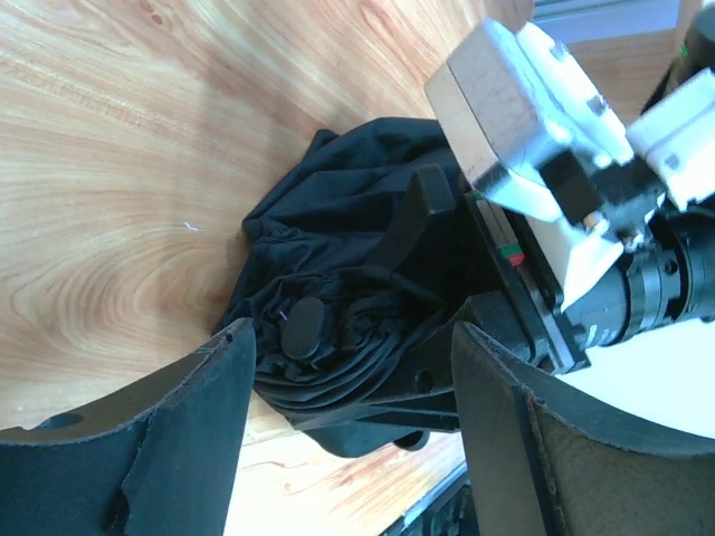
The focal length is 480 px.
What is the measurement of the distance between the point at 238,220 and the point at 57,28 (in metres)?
0.094

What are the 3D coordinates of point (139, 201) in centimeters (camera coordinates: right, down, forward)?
(-7.6, -2.3, 16.8)

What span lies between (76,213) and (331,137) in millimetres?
147

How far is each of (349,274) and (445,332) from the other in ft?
0.151

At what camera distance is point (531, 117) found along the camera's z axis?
101 millimetres

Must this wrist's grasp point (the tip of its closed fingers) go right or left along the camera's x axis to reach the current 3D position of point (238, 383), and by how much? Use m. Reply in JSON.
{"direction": "left", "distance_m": 0.030}

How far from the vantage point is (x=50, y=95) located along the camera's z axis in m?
0.140

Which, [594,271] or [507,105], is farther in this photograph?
[594,271]

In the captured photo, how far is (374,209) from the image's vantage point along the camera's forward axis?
0.720 feet

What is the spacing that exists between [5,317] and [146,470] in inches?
3.61

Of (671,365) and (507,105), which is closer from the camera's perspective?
(507,105)

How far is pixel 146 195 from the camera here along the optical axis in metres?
0.170

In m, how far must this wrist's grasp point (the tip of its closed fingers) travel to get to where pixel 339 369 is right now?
0.028

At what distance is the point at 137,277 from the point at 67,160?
0.044 metres

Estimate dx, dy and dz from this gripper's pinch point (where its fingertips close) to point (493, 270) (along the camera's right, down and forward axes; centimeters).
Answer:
(4.4, -1.8, 0.3)

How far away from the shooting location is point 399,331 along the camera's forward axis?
17.7 centimetres

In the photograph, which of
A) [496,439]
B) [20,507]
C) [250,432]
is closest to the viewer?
[20,507]

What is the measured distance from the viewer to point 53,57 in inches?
5.50

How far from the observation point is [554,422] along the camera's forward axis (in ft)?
0.249

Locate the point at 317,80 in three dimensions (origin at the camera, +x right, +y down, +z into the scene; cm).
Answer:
(-2.1, -10.1, 26.0)

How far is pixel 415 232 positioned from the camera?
0.171 m

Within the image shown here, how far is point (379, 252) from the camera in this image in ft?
0.638

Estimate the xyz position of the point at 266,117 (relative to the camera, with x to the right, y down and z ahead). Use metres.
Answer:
(-0.042, -0.070, 0.225)

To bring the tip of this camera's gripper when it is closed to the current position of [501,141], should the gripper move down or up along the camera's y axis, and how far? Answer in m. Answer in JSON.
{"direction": "up", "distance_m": 0.047}

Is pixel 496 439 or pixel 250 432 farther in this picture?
pixel 250 432

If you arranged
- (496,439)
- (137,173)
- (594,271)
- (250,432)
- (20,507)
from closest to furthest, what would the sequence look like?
1. (20,507)
2. (496,439)
3. (594,271)
4. (137,173)
5. (250,432)

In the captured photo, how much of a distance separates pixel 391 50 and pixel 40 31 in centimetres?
24.8
